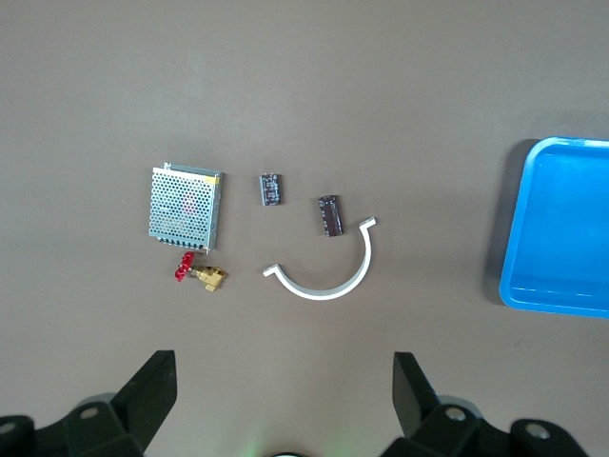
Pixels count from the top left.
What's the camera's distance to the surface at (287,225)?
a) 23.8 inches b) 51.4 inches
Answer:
a
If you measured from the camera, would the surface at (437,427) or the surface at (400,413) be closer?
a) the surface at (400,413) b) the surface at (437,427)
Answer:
b
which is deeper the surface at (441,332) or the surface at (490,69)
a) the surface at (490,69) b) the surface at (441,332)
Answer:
b
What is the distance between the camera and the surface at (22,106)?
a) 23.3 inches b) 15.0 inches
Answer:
a
